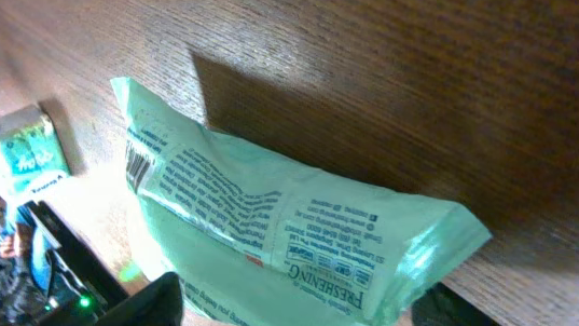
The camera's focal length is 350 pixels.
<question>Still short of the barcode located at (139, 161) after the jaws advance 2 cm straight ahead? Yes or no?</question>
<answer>yes</answer>
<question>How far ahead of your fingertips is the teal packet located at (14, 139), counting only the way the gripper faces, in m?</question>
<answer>0.183 m</answer>
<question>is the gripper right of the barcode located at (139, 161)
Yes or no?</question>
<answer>yes</answer>
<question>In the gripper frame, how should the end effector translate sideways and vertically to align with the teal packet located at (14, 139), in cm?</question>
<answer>left: 22.3 cm, down: 2.5 cm</answer>
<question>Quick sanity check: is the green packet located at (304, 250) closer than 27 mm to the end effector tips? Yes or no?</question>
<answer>yes</answer>
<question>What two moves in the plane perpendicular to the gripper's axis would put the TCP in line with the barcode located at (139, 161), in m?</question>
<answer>left: 0.055 m, up: 0.021 m</answer>
